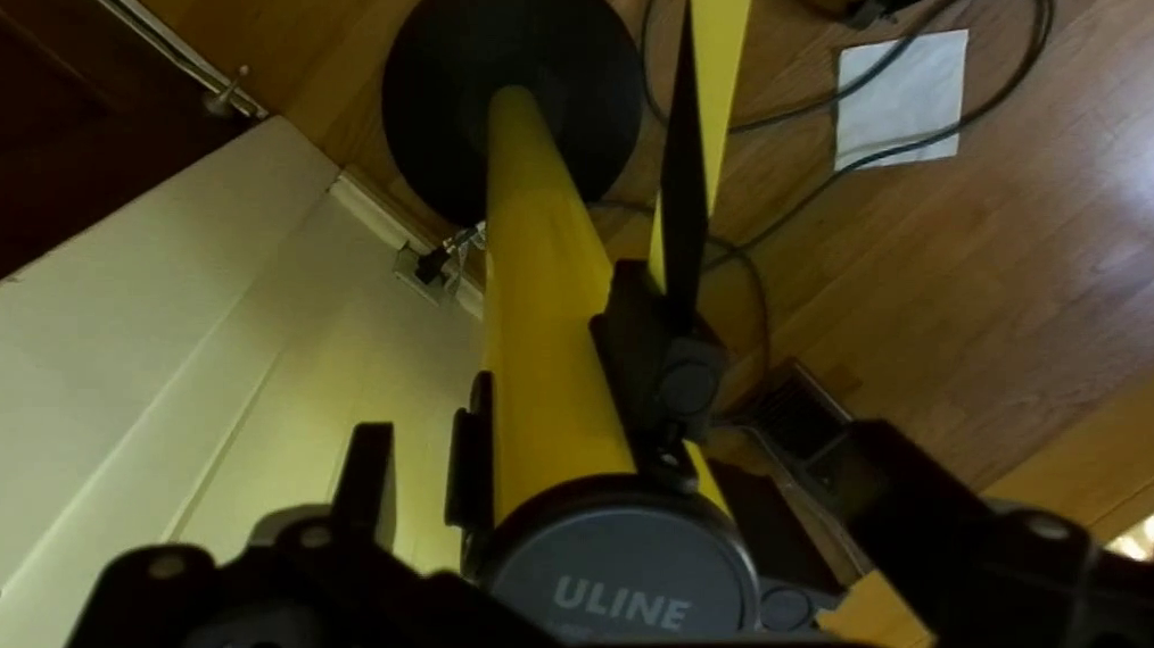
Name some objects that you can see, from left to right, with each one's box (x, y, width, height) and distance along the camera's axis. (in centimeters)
yellow stanchion post: [485, 86, 150, 437], 20.1 cm
white paper sheet: [835, 30, 133, 141], 110.7 cm

